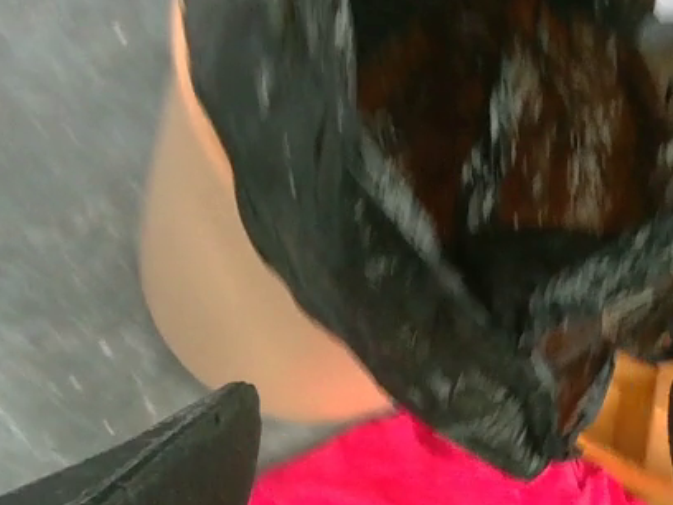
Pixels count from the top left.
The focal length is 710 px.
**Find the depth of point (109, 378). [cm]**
44.6 cm

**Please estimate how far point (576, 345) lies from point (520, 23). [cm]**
20.5 cm

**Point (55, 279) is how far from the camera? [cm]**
45.8 cm

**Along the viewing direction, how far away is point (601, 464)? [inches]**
19.5 in

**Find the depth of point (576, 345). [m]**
0.239 m

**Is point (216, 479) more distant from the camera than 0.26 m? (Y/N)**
N

